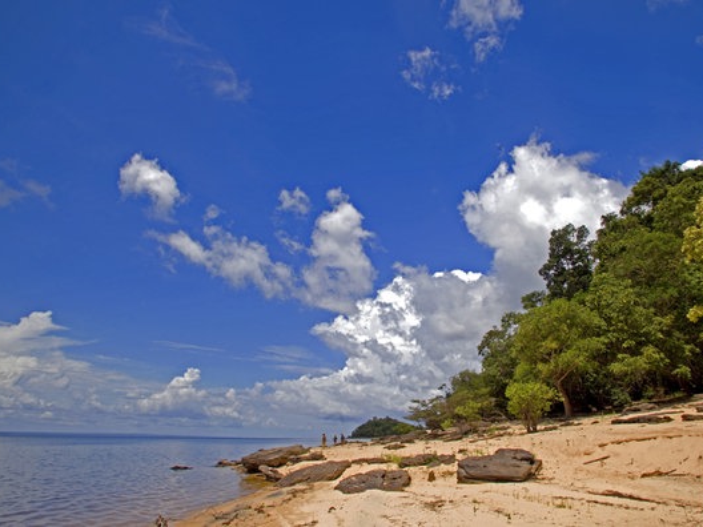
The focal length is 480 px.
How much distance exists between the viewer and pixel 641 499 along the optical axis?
993 cm

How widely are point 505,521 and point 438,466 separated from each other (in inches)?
366

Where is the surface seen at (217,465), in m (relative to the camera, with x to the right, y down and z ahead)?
(-12.98, 19.87, 48.69)

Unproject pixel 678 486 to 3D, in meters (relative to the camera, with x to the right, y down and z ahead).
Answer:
(7.79, 5.31, 10.80)

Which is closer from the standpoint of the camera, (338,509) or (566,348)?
(338,509)

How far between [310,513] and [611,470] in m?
8.94

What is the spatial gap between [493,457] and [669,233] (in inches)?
1339

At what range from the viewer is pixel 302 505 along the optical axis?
1524 centimetres

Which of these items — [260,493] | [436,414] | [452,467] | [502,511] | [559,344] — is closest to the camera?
[502,511]

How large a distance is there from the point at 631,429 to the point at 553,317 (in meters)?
14.7

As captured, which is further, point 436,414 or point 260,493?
point 436,414

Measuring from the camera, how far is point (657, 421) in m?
18.6

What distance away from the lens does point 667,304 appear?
32555 millimetres

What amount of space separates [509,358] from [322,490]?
28527mm

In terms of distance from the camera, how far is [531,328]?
32.6m

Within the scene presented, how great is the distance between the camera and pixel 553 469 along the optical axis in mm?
14882

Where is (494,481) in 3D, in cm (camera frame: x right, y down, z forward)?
(424, 640, 1381)

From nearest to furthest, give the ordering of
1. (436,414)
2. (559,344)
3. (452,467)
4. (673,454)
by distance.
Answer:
(673,454) < (452,467) < (559,344) < (436,414)

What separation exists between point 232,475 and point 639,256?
36.1 meters

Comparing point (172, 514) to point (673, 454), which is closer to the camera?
point (673, 454)

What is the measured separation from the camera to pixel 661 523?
8.24 meters

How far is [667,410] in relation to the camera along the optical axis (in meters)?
23.1

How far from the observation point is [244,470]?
134ft
